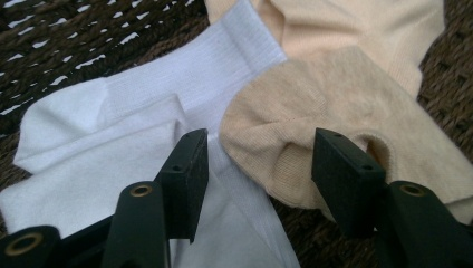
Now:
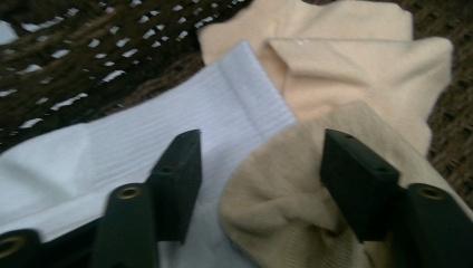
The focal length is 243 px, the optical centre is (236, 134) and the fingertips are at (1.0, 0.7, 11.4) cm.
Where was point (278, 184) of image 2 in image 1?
[277, 110]
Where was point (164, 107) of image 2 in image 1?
[174, 63]
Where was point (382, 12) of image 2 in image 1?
out of view
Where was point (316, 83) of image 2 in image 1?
[311, 32]
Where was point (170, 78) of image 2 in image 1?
[179, 39]
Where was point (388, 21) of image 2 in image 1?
out of view
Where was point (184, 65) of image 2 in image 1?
[192, 28]
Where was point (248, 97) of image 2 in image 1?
[248, 47]
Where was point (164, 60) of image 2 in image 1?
[174, 24]
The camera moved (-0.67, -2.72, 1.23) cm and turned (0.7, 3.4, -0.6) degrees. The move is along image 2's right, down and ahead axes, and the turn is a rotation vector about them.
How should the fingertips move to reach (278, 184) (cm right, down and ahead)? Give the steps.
Match in image 1: (277, 110)
Lens distortion: small
Corrected for the turn = (277, 110) rotated by (-0.7, -3.4, 0.6) degrees = (262, 114)
Disparity in y = 114 - 184 = -70 px
Pixels from centre = 114 - 134 = -20 px
Depth = (focal length × move down - pixels from centre × move ahead) / disparity = (243 × (-2.72) - (-20) × 1.23) / (-70) = (-660.96 - (-24.6)) / (-70) = -636.36 / (-70) = 9.1 cm
Right of the camera = (x - centre x) × depth / focal length = (278 - 236) × 9.1 / 243 = 1.6 cm
Down from the camera = (y - centre y) × depth / focal length = (184 - 134) × 9.1 / 243 = 1.9 cm
Offset = (right, down, depth) - fingertips = (1.6, 1.9, 9.1) - (1.0, 0.7, 11.4) = (0.6, 1.2, -2.3) cm
Is that point where the fingertips would close? maybe
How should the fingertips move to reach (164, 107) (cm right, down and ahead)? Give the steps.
Match in image 1: (174, 63)
Lens distortion: small
Corrected for the turn = (174, 63) rotated by (-0.7, -3.4, 0.6) degrees = (159, 64)
Disparity in y = 64 - 107 = -43 px
Pixels from centre = 64 - 134 = -70 px
Depth = (focal length × move down - pixels from centre × move ahead) / disparity = (243 × (-2.72) - (-70) × 1.23) / (-43) = (-660.96 - (-86.1)) / (-43) = -574.86 / (-43) = 13.4 cm
Right of the camera = (x - centre x) × depth / focal length = (164 - 236) × 13.4 / 243 = -4.0 cm
Down from the camera = (y - centre y) × depth / focal length = (107 - 134) × 13.4 / 243 = -1.5 cm
Offset = (right, down, depth) - fingertips = (-4.0, -1.5, 13.4) - (1.0, 0.7, 11.4) = (-5.0, -2.2, 2.0) cm
Is that point where the fingertips would close? no
